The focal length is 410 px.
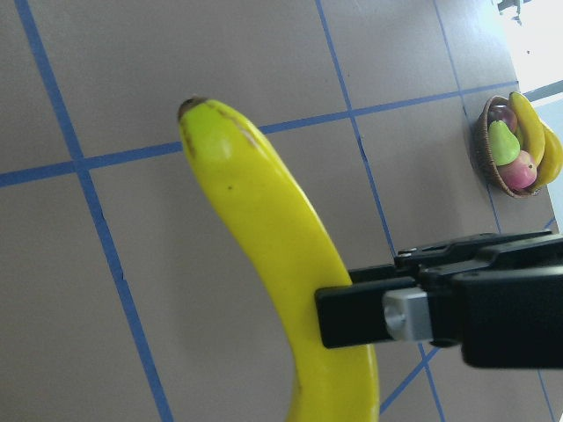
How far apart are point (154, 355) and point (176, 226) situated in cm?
11.9

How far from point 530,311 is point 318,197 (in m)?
0.422

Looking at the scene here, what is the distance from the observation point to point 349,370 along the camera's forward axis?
161 millimetres

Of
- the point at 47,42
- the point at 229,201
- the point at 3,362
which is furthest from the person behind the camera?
the point at 47,42

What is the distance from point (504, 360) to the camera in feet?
0.390

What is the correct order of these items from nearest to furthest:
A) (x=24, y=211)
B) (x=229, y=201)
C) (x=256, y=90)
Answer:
(x=229, y=201) < (x=24, y=211) < (x=256, y=90)

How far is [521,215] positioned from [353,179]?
62.9 cm

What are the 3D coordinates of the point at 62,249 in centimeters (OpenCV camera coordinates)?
(-17.6, 2.9, 32.8)

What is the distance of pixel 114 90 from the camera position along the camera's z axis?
37.6 centimetres

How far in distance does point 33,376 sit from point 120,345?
6.6cm

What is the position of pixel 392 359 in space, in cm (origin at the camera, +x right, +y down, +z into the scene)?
(15.9, 21.0, 58.4)

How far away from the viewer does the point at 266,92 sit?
0.502 m

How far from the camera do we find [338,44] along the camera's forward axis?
0.613 meters

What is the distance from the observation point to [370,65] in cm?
66.1

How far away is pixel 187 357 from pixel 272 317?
10.7cm

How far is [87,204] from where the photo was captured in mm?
346

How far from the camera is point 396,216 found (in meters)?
0.643

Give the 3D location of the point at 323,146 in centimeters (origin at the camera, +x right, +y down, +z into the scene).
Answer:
(5.7, -9.0, 55.6)

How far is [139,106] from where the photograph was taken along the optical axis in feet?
1.280

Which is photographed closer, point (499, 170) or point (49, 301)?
point (49, 301)

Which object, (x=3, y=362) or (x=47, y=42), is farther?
(x=47, y=42)

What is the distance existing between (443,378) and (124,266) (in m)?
0.549

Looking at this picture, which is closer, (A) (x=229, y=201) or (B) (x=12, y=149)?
(A) (x=229, y=201)
